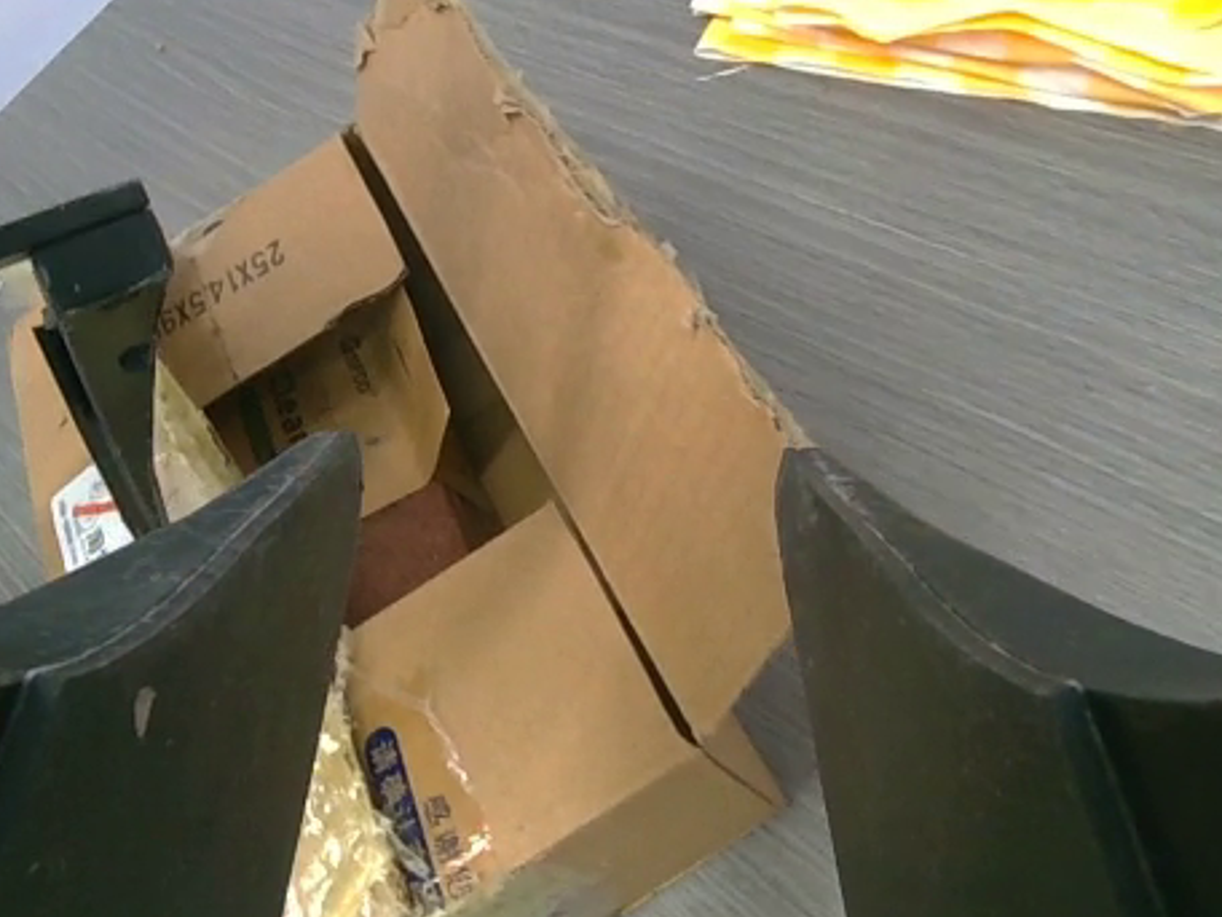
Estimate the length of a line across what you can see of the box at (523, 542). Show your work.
True span ≈ 28.0 cm
Endpoints: (369, 26), (632, 905)
Apparent span = √((632 − 369)² + (905 − 26)²) = 918 px
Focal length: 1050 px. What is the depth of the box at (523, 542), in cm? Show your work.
Depth = focal length × true span ÷ apparent span = 1050 × 28.0 ÷ 918 = 32.0 cm
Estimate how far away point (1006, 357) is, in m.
0.341
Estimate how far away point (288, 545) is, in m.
0.115
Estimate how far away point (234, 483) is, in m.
0.286
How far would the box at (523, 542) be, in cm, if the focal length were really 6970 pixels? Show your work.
Depth = focal length × true span ÷ apparent span = 6970 × 28.0 ÷ 918 = 212.6 cm
